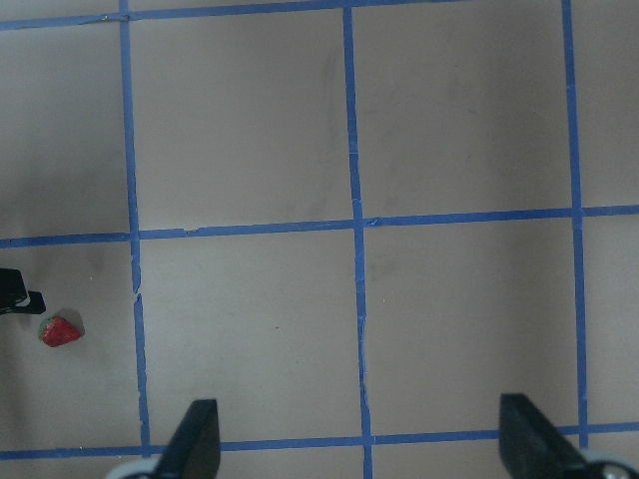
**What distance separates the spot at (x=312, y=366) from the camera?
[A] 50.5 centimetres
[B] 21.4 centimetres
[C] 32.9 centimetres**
A

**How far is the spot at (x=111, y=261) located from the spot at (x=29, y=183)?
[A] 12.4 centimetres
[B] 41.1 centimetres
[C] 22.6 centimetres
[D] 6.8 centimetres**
A

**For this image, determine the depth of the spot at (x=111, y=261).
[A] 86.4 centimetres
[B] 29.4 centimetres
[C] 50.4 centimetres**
C

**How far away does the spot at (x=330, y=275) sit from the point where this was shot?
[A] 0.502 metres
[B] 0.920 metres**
A

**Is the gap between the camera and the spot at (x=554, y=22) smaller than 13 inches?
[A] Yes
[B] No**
B

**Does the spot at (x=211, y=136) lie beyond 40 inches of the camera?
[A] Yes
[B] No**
B

